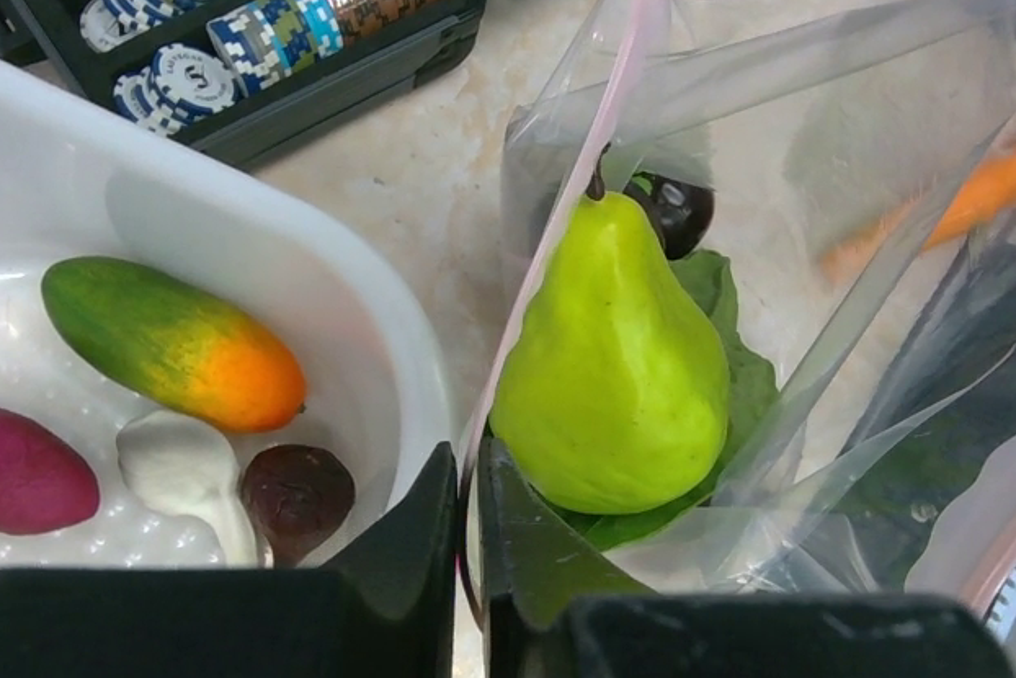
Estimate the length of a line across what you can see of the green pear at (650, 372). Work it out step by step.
Real span ≈ 5.8 cm
Opposite edges: (526, 313), (727, 408)
Span in the image = √((727 − 526)² + (408 − 313)²) = 222 px
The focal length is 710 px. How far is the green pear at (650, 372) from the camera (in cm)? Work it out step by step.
Distance from the camera = focal length × real span ÷ span in the image = 710 × 5.8 ÷ 222 = 18.5 cm
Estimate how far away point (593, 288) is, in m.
0.172
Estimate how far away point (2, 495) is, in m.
0.287
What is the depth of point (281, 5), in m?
0.332
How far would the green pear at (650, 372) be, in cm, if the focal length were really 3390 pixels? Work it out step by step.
Distance from the camera = focal length × real span ÷ span in the image = 3390 × 5.8 ÷ 222 = 88.6 cm
